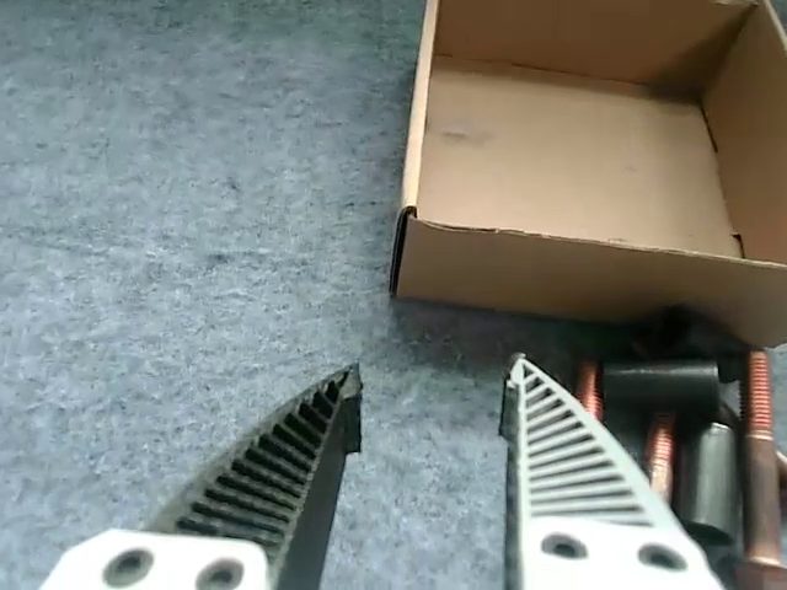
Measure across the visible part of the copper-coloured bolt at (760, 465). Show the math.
Physical size ≈ 6.5 cm
Endpoints: (757, 350), (763, 564)
Apparent size = √((763 - 757)² + (564 - 350)²) = 214 px
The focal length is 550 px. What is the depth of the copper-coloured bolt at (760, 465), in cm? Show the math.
Distance = focal length · physical size / apparent size = 550 · 6.5 / 214 = 16.7 cm
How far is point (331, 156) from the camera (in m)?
0.245
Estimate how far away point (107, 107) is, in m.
0.250
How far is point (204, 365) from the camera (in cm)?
18.9
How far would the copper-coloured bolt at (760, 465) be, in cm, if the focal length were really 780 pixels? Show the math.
Distance = focal length · physical size / apparent size = 780 · 6.5 / 214 = 23.7 cm
